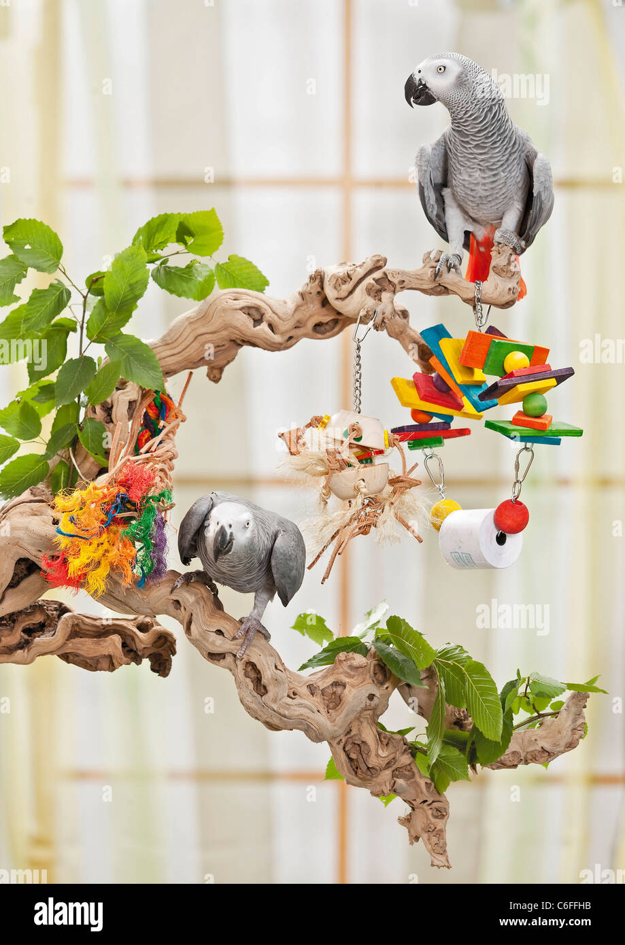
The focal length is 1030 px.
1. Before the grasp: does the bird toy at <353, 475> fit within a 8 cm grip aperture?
Nope.
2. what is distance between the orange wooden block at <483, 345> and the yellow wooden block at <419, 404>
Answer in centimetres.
8.9 cm.
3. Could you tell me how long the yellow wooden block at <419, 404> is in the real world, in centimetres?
9.3 cm.
